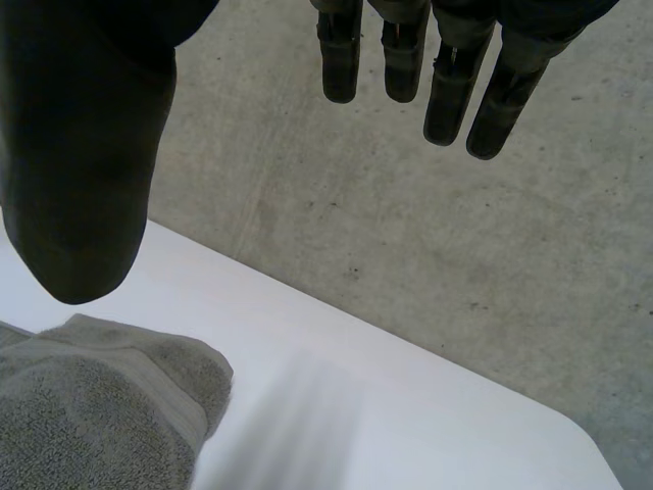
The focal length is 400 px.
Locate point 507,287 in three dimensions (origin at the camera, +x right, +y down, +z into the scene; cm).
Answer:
(29.4, 7.3, 63.8)

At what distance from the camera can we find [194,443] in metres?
0.313

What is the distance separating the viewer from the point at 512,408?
609 millimetres

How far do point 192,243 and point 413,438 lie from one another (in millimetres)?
491

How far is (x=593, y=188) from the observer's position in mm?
579

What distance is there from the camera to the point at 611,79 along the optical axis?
1.789 feet

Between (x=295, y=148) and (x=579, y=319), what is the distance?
526 millimetres

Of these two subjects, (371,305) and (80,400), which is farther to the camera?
(371,305)

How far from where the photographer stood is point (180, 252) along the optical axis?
2.240 feet

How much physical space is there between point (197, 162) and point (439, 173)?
1.367ft

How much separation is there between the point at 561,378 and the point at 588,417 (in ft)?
0.260

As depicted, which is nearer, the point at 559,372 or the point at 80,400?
the point at 80,400

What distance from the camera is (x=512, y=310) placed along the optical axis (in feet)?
2.110

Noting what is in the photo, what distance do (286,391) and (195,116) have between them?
1.601ft

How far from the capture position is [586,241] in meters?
0.596

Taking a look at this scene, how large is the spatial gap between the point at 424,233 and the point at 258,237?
0.944 ft

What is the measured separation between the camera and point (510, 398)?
0.640 m

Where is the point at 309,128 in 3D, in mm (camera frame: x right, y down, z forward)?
(-22, -186, 658)

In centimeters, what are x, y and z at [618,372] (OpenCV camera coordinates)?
(46.4, 20.5, 62.5)

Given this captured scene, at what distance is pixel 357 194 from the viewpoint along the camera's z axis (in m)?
0.662

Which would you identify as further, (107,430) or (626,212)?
(626,212)
